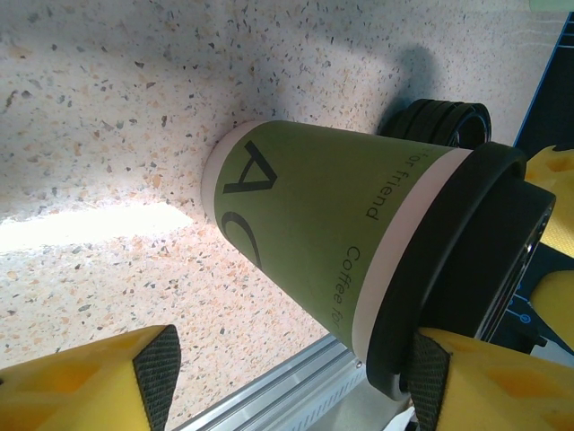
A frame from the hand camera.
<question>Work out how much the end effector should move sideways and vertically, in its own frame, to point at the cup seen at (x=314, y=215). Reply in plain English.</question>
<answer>The sideways and vertical offset from the gripper's axis to the cup seen at (x=314, y=215) is 0.7 centimetres to the right and 2.4 centimetres up.</answer>
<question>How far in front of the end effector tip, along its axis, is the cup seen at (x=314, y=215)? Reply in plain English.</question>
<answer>Projected onto the approach axis, the distance from the fingertips to the cup seen at (x=314, y=215) comes to 2.8 centimetres.</answer>
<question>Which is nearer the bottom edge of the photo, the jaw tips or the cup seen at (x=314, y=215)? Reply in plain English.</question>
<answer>The jaw tips are nearer the bottom of the photo than the cup seen at (x=314, y=215).</answer>
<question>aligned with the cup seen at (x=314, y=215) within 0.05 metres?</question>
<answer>Yes</answer>
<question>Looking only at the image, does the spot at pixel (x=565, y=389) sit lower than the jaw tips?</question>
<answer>Yes.</answer>
